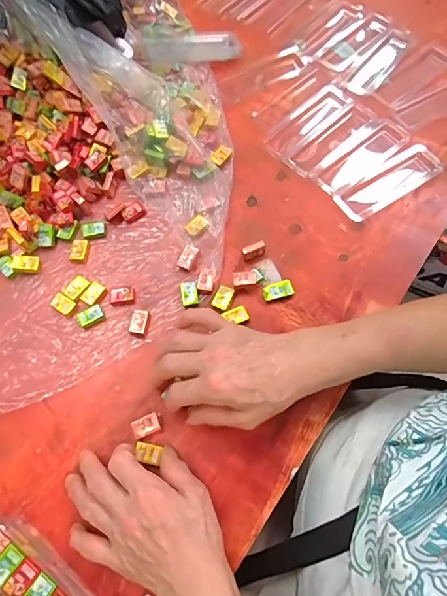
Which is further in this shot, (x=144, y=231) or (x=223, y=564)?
(x=144, y=231)

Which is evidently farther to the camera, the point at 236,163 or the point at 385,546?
the point at 236,163

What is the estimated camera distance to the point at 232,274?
0.428 meters

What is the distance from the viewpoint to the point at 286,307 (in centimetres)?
42.2

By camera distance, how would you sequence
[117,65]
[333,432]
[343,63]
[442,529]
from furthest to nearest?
[343,63], [117,65], [333,432], [442,529]

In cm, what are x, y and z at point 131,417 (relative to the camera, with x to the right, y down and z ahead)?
(-8.9, 11.6, 38.6)

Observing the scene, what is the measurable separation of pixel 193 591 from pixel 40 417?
8.11 inches

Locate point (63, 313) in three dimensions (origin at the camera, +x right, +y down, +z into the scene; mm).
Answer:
(-170, 16, 422)

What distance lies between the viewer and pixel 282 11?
25.75 inches

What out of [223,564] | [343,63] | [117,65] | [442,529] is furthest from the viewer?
[343,63]

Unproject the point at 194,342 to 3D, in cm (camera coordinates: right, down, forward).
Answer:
(-2.5, 3.9, 34.6)

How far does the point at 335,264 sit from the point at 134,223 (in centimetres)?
23.4

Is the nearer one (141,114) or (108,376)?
(108,376)

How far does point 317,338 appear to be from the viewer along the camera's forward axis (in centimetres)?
34.4

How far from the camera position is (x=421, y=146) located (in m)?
0.487

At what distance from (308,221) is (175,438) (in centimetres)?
27.6

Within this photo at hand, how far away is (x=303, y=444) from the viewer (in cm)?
37.3

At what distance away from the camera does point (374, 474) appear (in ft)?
1.085

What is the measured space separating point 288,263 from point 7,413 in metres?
0.321

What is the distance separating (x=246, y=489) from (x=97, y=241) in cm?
30.5

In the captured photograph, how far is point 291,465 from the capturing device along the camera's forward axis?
0.366m

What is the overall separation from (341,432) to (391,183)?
0.309 meters

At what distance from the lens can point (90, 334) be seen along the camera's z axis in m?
0.418
